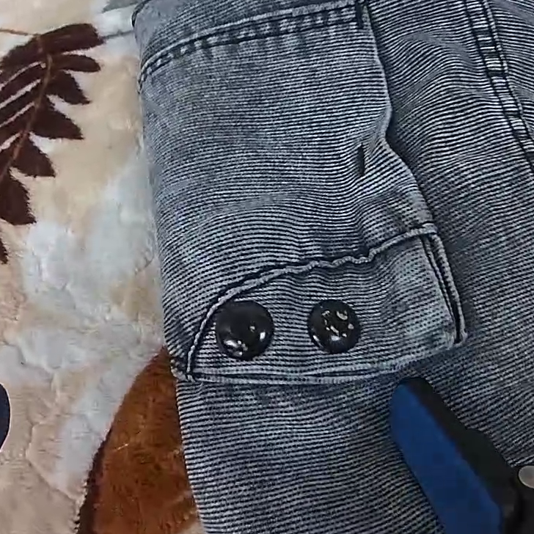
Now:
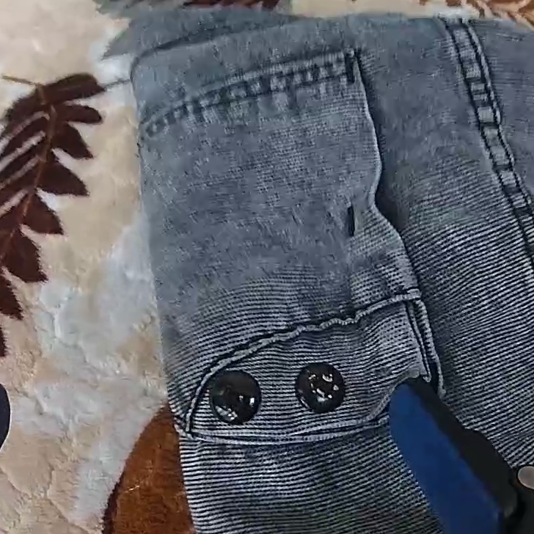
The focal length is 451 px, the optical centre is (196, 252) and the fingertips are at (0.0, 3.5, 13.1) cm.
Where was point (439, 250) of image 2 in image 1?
[453, 186]
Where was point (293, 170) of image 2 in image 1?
[302, 108]
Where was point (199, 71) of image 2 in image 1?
[207, 10]
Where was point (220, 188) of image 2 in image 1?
[227, 120]
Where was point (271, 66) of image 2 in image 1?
[281, 8]
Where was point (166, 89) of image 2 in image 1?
[171, 27]
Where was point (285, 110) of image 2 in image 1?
[294, 50]
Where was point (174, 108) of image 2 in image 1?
[181, 44]
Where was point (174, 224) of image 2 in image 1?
[179, 153]
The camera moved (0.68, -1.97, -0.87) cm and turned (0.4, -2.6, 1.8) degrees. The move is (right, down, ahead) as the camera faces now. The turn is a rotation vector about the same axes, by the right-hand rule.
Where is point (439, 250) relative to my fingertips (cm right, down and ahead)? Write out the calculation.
In image 1: (453, 186)
Lens distortion: too large to triangulate
Estimated depth ~ 11.9 cm
Right of the camera ~ 7.1 cm
Down from the camera ~ -0.1 cm
Offset = (right, down, depth) - fingertips = (7.1, -0.1, 11.9) - (0.0, 3.5, 13.1) = (7.1, -3.6, -1.2) cm
If I closed now, would that point be between the fingertips? no
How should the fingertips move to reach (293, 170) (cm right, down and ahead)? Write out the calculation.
In image 1: (302, 108)
Lens distortion: too large to triangulate
Estimated depth ~ 14.3 cm
Right of the camera ~ 3.2 cm
Down from the camera ~ -2.7 cm
Offset = (right, down, depth) - fingertips = (3.2, -2.7, 14.3) - (0.0, 3.5, 13.1) = (3.2, -6.2, 1.2) cm
If I closed now, would that point be between the fingertips? no
